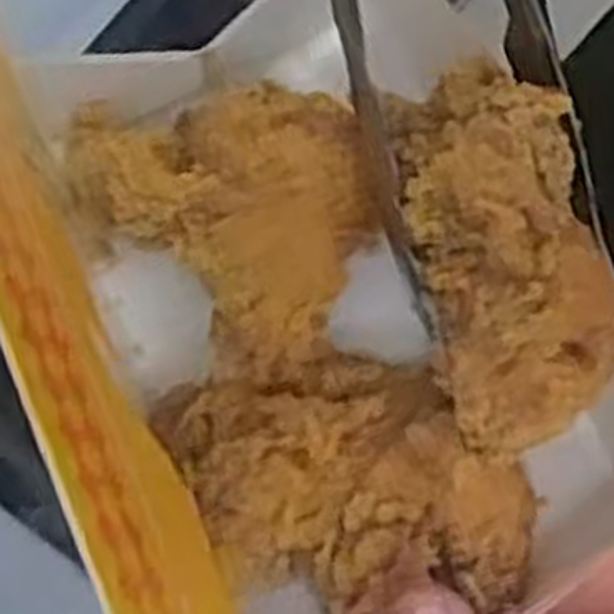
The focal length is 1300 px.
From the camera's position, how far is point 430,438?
327mm

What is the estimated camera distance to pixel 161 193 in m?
0.344

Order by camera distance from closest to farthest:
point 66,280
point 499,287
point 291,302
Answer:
1. point 66,280
2. point 499,287
3. point 291,302

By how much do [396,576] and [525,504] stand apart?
4.4 centimetres

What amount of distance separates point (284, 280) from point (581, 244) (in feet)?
0.255

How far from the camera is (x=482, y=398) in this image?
1.022ft

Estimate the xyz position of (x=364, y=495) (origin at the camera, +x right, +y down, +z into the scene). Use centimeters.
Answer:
(1.4, 4.6, 32.4)

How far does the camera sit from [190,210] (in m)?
0.344

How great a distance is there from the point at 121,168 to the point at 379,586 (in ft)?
0.411

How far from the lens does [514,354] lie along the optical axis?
309 millimetres

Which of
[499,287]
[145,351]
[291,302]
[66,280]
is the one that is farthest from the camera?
[145,351]

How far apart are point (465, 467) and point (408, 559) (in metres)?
0.028

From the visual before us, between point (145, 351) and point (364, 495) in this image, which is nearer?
point (364, 495)

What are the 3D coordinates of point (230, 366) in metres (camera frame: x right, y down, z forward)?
(-0.020, 0.015, 0.345)

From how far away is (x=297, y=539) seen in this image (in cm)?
32.4

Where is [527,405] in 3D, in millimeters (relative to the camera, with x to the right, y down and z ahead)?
(52, 23, 311)

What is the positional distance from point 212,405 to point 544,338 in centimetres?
8.9

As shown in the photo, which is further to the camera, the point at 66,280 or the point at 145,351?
the point at 145,351

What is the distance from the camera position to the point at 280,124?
1.096ft

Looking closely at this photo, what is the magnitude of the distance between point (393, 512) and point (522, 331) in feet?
0.182

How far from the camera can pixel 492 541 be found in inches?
12.92

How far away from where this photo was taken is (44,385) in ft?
0.729
